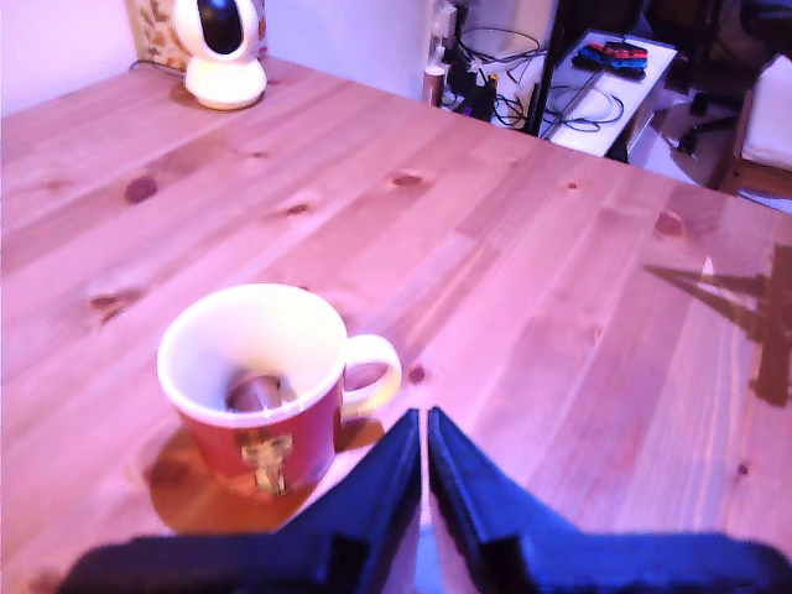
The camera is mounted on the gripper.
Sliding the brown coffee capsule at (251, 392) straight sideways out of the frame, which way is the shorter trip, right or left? left
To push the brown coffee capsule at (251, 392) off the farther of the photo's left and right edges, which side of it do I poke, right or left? left
